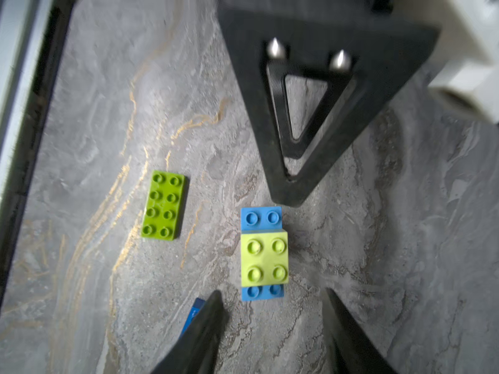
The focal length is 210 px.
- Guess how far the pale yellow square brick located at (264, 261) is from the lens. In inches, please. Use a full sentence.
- The estimated depth of the pale yellow square brick located at (264, 261) from the camera is 5.6 in.
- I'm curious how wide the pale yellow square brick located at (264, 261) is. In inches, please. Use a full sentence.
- To grasp the pale yellow square brick located at (264, 261), the gripper must open about 1.3 in.
